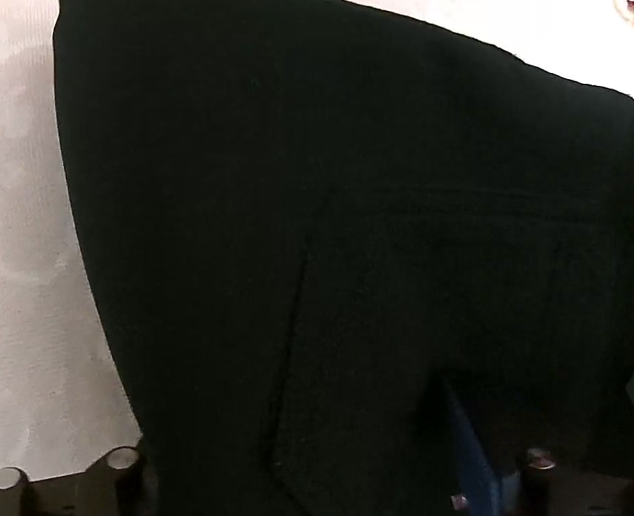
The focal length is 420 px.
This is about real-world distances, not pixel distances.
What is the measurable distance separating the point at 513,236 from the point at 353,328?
0.170 ft

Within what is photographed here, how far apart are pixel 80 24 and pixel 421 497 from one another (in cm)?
14.9

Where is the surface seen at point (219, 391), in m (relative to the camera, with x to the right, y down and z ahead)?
(-0.021, 0.028, 0.085)

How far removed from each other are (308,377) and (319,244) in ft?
0.10

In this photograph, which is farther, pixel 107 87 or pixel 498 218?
pixel 498 218

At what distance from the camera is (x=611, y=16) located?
0.33 m

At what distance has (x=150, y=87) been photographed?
0.08 meters

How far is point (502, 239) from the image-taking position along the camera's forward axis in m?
0.11

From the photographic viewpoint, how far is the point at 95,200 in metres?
0.08

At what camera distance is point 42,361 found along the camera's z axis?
0.11 metres

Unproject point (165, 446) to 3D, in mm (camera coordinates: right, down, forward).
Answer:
(-33, 40, 79)

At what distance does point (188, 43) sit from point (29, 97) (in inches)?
2.71

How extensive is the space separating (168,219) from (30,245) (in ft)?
0.20

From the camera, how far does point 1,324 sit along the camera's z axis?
0.10 meters

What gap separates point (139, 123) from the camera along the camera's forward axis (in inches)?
3.07

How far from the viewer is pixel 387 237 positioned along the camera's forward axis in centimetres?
9.9

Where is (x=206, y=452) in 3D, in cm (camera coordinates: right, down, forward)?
(-2.4, 4.2, 8.2)

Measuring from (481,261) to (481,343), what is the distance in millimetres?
23

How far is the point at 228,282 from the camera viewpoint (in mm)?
86
